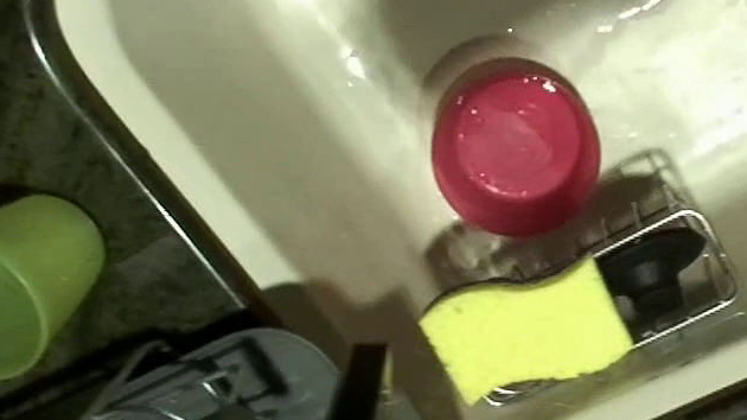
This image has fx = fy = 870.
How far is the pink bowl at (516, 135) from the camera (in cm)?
63.0
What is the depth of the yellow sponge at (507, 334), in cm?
54.2
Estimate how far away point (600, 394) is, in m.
0.55
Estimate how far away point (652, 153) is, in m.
0.65
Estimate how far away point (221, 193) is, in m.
0.50
